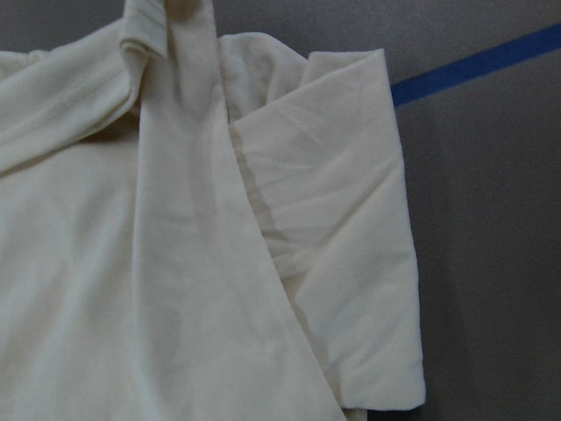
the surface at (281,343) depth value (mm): 179
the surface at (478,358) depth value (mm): 175
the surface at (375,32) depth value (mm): 183
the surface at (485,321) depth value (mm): 174
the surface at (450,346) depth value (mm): 177
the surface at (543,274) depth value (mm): 170
